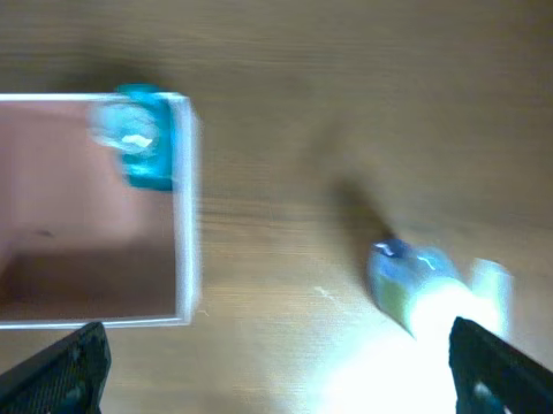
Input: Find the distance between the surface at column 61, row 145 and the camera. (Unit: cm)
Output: 38.8 centimeters.
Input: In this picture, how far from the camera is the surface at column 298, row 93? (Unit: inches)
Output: 16.1 inches.
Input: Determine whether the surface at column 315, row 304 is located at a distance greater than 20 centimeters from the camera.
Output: Yes.
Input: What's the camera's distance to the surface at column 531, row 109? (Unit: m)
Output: 0.431 meters.
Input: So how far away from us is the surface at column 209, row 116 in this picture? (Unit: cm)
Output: 40.1 centimeters.
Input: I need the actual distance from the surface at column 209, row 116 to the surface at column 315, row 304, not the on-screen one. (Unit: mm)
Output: 235 millimeters.
